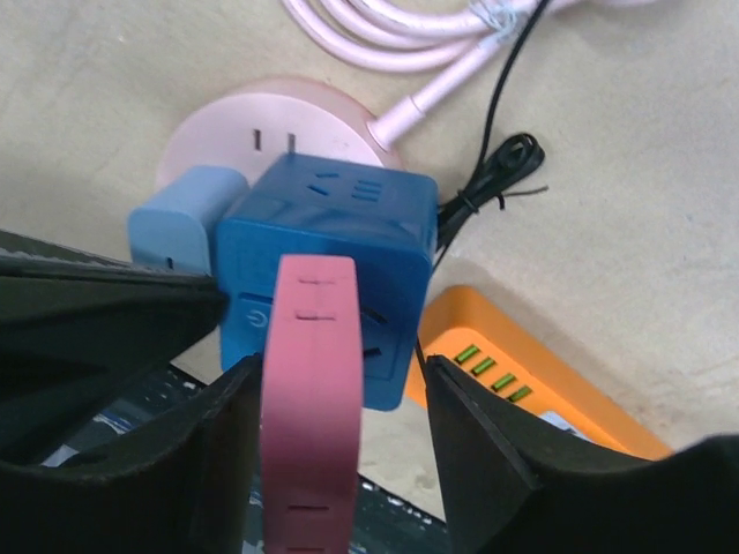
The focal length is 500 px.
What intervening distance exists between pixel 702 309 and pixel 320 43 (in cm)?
19.5

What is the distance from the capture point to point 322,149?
178 mm

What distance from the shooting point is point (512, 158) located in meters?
0.182

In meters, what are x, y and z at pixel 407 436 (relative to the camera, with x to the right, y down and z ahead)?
(0.021, 0.092, 0.288)

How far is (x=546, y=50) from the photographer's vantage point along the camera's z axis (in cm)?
18.0

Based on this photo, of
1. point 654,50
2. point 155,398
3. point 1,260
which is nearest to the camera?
point 1,260

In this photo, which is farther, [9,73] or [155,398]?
[155,398]

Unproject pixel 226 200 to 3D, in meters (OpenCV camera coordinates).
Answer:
(-0.048, -0.026, 0.167)

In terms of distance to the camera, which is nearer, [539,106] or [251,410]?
[251,410]

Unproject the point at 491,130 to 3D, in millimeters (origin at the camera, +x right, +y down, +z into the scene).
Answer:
(47, -56, 196)

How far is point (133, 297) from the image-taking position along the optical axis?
121mm

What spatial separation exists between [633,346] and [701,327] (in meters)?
0.029

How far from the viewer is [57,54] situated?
203 millimetres

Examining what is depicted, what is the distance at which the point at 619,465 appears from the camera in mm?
67

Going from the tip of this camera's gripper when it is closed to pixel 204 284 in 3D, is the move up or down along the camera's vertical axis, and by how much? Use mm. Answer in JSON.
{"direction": "up", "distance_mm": 26}

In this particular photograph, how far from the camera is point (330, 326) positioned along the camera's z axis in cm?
9.9

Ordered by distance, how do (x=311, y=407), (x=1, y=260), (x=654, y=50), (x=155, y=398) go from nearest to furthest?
(x=311, y=407)
(x=1, y=260)
(x=654, y=50)
(x=155, y=398)

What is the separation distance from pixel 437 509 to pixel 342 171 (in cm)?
24.1

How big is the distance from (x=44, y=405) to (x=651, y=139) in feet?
0.705

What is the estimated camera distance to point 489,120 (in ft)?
0.631

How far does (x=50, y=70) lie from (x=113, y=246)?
0.083m

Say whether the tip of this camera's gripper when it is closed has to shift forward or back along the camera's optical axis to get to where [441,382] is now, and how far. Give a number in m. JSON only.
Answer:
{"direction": "back", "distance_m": 0.027}

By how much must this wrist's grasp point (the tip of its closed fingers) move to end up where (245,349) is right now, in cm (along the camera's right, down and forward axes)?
(-3.1, -0.6, 0.5)

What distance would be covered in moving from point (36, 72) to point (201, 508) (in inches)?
8.41

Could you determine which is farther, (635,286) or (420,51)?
(635,286)

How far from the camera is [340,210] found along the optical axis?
0.470 ft

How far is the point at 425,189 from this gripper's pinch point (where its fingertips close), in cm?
6.5
